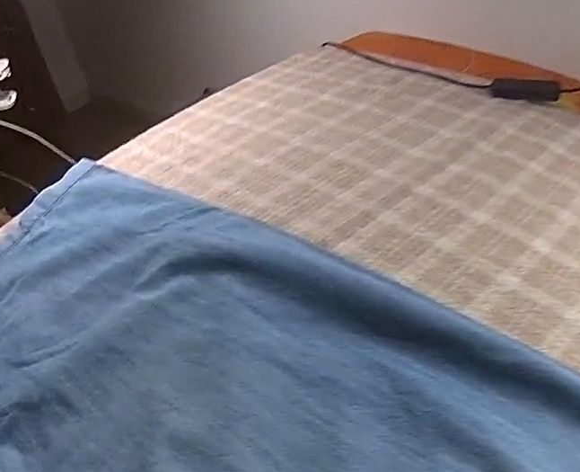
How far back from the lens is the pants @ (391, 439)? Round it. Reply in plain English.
I'd estimate 24 centimetres.
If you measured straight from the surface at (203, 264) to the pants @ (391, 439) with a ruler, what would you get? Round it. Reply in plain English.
Looks like 17 centimetres.
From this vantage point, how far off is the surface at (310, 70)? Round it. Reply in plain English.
Its depth is about 60 centimetres.
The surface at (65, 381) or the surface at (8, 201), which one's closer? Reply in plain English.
The surface at (65, 381) is the nearer one.
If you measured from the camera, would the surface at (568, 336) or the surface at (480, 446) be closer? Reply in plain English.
The surface at (480, 446), it seems.
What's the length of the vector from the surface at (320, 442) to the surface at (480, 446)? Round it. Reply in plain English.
Looks like 7 centimetres.
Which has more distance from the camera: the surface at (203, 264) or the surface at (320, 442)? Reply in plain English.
The surface at (203, 264) is farther.
